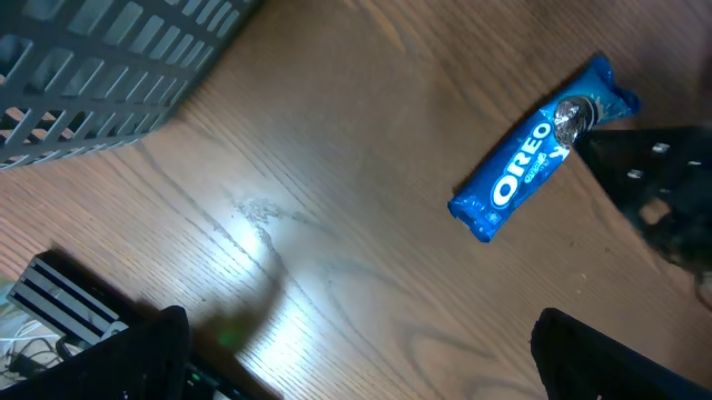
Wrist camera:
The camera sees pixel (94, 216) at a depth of 0.374 metres.
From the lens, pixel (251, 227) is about 0.374 metres away.
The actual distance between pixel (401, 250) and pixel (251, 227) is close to 0.156 metres.
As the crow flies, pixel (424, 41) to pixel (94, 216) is 0.380 metres.
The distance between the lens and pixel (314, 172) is 0.364 metres.
